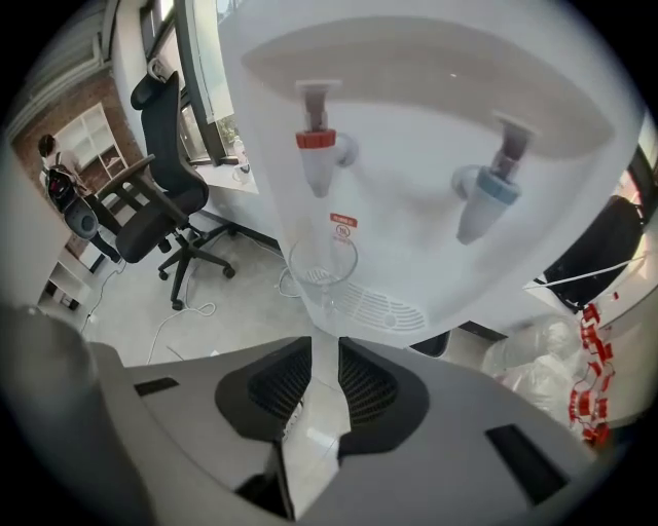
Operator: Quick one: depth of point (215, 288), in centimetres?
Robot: 77.7
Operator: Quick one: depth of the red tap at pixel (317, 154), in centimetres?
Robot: 8.2
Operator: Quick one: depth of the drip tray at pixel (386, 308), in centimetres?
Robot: 24.0
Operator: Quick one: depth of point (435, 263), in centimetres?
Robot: 14.7
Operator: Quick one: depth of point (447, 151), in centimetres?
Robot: 7.7
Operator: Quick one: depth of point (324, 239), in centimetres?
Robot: 21.4
